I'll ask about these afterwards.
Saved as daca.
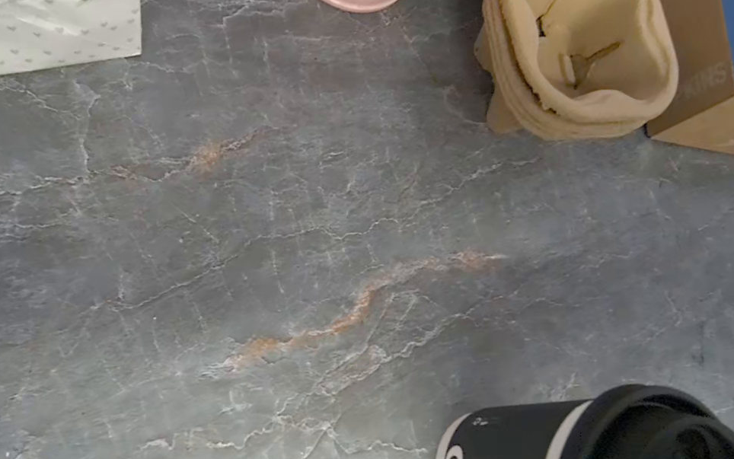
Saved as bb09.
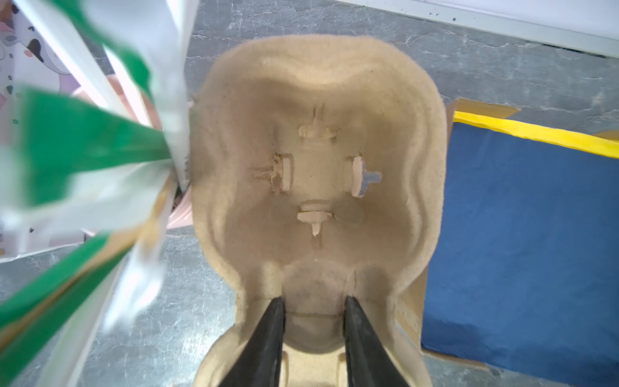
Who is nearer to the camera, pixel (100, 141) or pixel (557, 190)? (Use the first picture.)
Pixel (100, 141).
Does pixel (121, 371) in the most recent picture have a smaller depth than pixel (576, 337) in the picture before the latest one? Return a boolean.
True
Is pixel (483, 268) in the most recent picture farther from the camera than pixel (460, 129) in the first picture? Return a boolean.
False
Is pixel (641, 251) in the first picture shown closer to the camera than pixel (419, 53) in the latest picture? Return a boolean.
False
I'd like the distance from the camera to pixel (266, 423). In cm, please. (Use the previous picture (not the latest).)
~24.9 centimetres.
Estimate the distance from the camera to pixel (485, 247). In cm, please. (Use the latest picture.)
~20.4 centimetres.
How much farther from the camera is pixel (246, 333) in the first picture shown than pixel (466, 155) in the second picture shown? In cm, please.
4.8 centimetres.
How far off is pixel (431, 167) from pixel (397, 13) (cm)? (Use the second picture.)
~26.6 centimetres.
